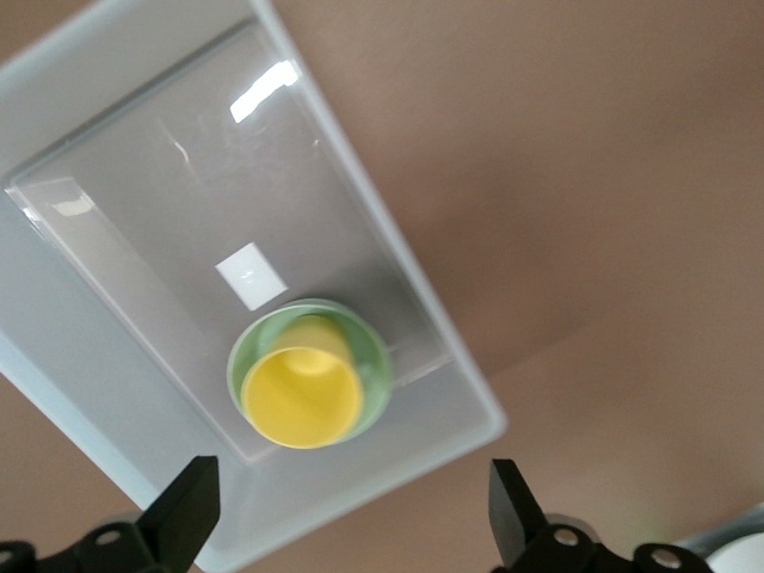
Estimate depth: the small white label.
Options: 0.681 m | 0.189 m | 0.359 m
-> 0.359 m
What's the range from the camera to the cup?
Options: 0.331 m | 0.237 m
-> 0.331 m
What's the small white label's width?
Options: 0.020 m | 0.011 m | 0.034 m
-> 0.034 m
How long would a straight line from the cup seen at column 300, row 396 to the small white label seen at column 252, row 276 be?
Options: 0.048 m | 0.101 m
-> 0.101 m
